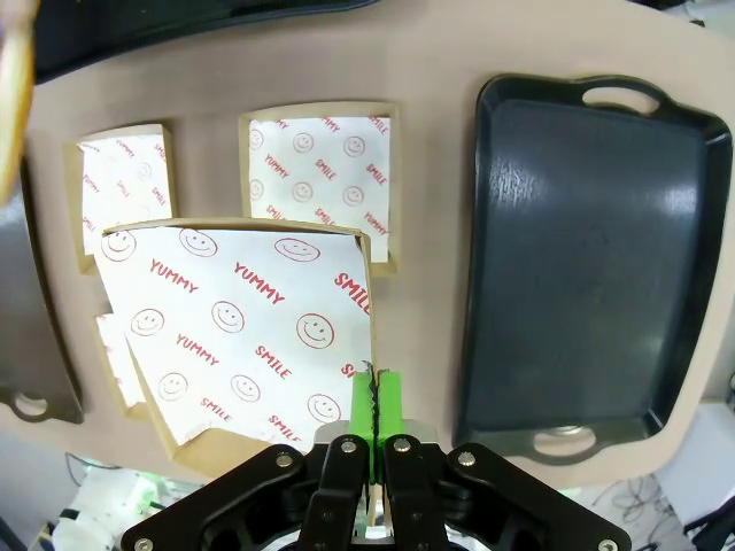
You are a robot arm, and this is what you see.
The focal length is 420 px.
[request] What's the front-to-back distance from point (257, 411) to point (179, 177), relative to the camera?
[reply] 7.2 inches more distance.
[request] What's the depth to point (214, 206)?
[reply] It's roughly 14.5 inches from the lens.
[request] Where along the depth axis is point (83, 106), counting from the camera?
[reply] Roughly 13.0 inches.
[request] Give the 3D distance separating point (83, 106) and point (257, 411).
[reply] Straight line: 14.9 inches.
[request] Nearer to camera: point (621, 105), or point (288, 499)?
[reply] Point (288, 499) is closer to the camera.
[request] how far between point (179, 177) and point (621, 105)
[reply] I'd say 16.5 inches.
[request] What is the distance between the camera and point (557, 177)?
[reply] About 13.5 inches from the camera.
